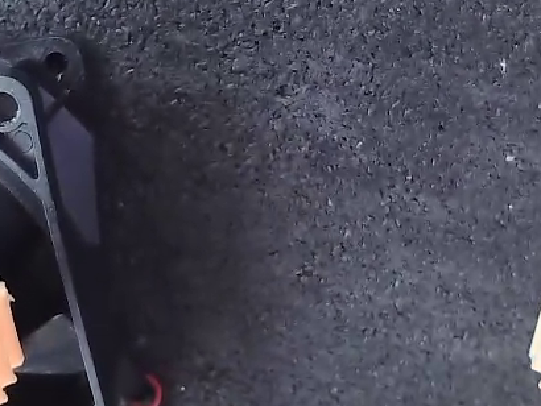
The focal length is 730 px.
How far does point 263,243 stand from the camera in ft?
0.45

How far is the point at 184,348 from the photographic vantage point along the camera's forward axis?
0.15 metres

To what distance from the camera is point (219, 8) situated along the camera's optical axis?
0.392 ft

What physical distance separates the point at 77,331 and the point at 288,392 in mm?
60

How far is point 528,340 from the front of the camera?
5.80 inches

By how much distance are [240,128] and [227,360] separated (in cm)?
5.0

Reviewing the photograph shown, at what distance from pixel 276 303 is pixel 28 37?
0.229 feet

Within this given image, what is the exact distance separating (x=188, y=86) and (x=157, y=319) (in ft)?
0.16

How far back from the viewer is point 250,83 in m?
0.12

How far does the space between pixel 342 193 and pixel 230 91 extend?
28mm

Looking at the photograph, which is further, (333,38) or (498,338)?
(498,338)

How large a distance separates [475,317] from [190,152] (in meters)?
0.07

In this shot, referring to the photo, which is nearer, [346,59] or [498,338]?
[346,59]

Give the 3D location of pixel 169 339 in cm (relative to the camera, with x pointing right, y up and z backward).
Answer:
(-2.1, -2.8, -14.6)

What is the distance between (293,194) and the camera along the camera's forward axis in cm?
13.3

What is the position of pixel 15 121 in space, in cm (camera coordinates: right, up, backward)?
(-3.5, 1.1, -9.5)

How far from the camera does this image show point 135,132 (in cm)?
12.8

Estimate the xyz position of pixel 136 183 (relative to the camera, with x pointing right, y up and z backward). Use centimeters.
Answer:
(-2.5, 0.3, -13.2)

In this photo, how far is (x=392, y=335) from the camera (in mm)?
146

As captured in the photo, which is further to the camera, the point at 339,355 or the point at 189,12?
the point at 339,355

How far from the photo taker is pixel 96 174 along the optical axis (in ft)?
0.43
